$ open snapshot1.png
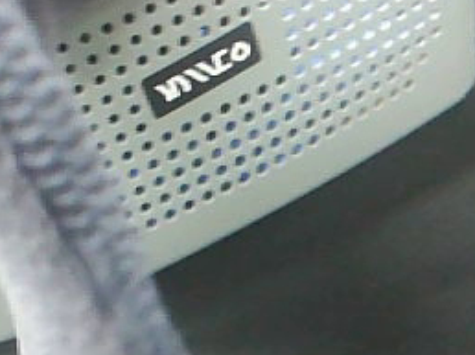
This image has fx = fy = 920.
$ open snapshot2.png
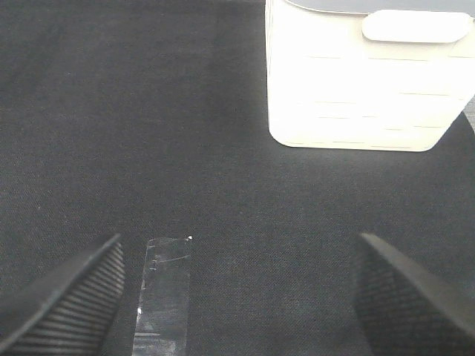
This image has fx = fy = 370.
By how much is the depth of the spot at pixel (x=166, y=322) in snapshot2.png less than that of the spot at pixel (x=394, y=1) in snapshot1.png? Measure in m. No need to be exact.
0.10m.
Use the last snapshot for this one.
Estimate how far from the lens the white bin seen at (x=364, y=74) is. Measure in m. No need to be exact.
0.35m.
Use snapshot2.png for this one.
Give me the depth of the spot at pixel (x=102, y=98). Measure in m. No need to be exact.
0.49m.
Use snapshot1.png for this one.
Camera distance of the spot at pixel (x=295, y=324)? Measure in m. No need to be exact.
0.39m.
